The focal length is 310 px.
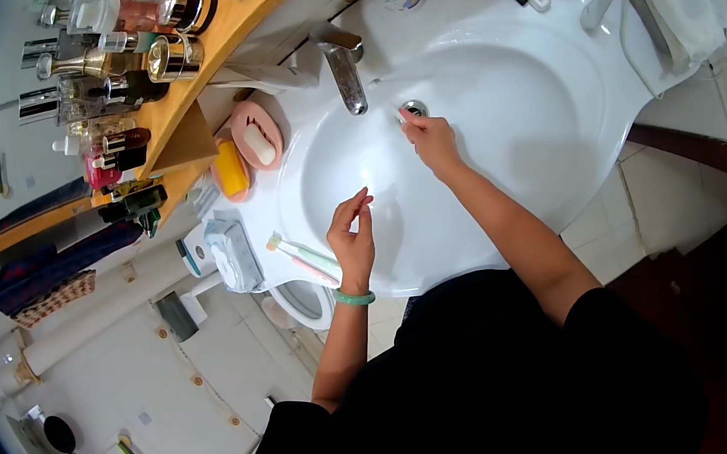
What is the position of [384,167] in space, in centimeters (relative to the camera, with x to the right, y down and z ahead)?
(4.4, -12.6, 64.5)

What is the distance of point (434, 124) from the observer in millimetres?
437

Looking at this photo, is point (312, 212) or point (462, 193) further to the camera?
point (312, 212)

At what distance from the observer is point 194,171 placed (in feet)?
1.474

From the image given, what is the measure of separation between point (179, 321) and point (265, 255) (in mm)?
1001

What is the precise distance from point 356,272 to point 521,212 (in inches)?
9.75

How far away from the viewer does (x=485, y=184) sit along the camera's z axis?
15.26 inches

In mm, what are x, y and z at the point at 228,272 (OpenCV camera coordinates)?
(-336, 118, 701)

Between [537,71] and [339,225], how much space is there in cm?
39.3

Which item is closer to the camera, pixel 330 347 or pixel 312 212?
pixel 330 347

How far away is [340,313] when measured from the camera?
0.452 m

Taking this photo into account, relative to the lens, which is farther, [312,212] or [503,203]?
[312,212]

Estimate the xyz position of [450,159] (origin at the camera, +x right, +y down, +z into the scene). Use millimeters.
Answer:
(123, -95, 415)

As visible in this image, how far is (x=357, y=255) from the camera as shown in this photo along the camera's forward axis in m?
0.443

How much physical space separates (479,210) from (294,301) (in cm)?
125.6

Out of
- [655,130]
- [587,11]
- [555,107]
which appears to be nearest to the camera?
[587,11]

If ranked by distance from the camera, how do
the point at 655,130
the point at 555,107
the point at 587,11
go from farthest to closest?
the point at 655,130 > the point at 555,107 > the point at 587,11

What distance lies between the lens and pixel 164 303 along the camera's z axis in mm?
1266

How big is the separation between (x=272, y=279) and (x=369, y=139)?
0.414 meters

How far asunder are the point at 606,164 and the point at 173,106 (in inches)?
23.12

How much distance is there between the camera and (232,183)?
61.2cm

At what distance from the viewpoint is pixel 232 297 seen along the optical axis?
5.400ft

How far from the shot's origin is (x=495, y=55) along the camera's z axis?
1.307 feet
